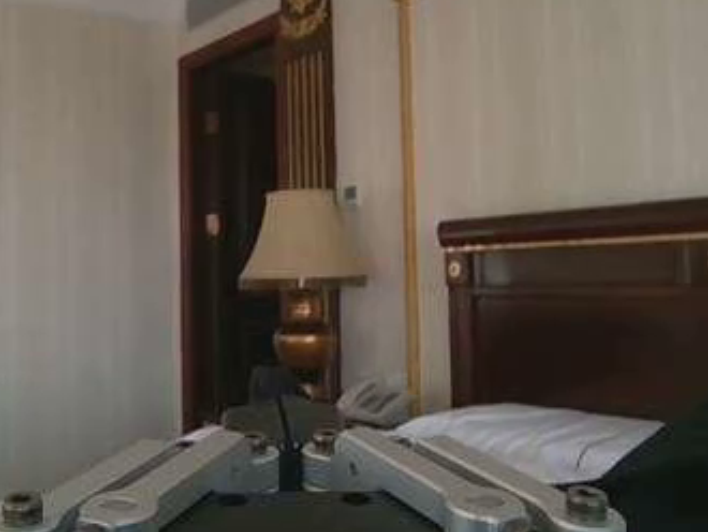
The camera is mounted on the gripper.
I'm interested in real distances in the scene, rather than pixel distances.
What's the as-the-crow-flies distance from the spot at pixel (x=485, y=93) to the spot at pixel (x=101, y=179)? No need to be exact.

1.95m

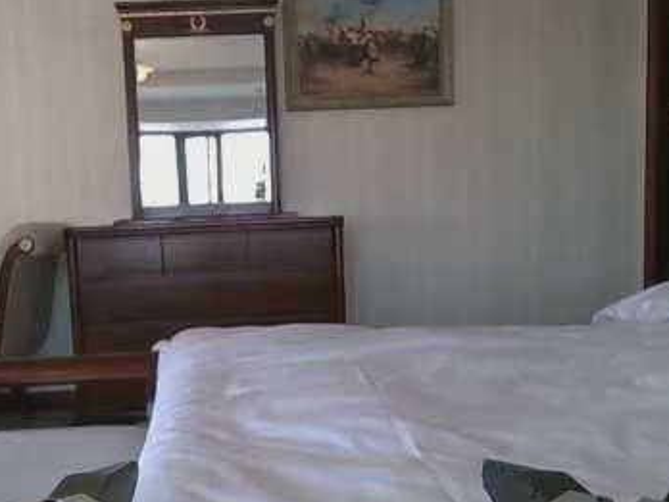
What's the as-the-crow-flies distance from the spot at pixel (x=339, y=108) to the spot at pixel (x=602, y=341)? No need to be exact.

2.41m

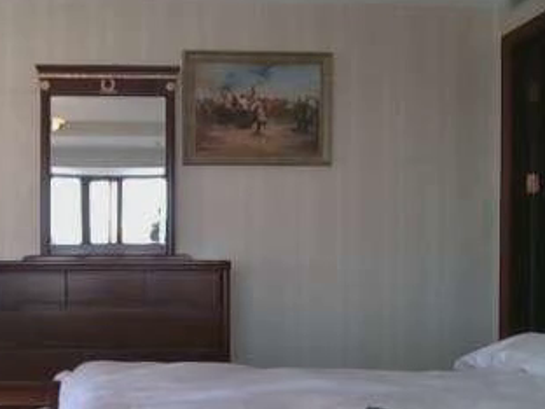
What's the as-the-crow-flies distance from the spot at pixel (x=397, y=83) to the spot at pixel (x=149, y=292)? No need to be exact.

1.84m

